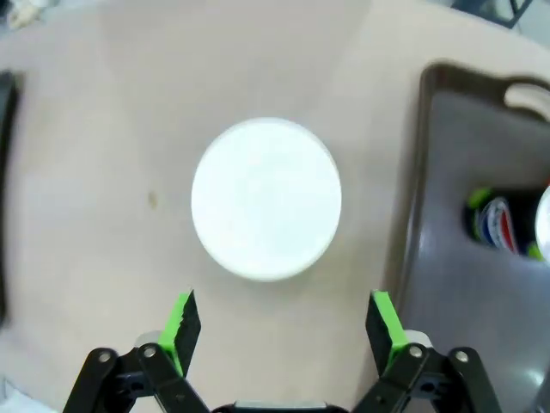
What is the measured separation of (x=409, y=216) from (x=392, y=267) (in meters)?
0.048

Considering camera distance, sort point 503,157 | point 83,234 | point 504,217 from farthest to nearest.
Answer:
point 83,234
point 503,157
point 504,217

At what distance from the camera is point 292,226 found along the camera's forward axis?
0.231 meters

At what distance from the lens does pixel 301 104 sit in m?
0.269

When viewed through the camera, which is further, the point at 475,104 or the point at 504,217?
the point at 475,104

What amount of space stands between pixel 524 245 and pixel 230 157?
0.218 meters

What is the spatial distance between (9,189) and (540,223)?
0.562 m

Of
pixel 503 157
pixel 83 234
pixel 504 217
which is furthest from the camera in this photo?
pixel 83 234

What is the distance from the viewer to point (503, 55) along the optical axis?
238 millimetres

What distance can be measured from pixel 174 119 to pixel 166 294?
174 millimetres

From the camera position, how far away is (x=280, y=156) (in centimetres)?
22.9

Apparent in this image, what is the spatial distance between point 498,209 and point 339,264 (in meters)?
0.143

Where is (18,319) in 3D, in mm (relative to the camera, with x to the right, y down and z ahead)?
(-392, 160, 331)

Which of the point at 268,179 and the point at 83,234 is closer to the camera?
the point at 268,179

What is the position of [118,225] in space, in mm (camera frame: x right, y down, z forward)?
(-168, 13, 296)

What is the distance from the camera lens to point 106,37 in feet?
0.955

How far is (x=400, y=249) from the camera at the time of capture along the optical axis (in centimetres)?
26.4

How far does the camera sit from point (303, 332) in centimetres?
28.0

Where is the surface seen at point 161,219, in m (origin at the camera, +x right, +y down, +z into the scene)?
(-0.115, 0.006, 0.290)

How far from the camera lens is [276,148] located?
0.749ft

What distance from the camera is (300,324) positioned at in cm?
28.0

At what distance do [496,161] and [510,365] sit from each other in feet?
0.742

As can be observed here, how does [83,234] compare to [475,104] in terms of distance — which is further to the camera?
[83,234]
